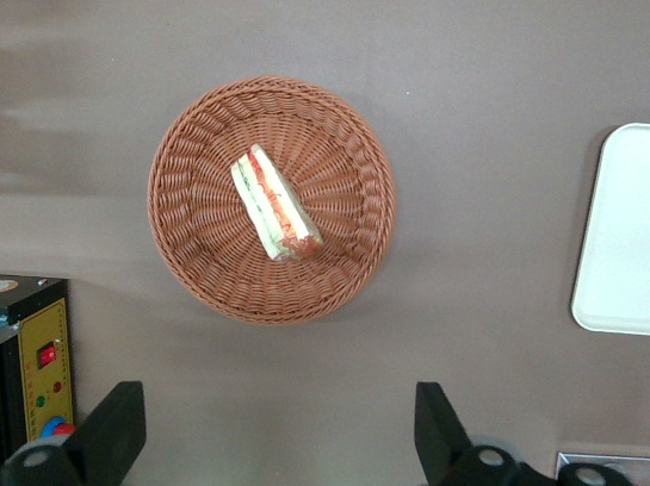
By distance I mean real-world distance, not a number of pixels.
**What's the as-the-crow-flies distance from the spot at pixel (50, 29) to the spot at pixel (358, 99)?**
It's about 15.3 in.

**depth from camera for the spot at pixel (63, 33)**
Somewhere near 22.1 in.

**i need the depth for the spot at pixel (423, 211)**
Estimated at 23.3 in.

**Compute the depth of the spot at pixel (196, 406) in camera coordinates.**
Looks like 25.9 in.

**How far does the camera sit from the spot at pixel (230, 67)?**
Looks like 22.2 in.

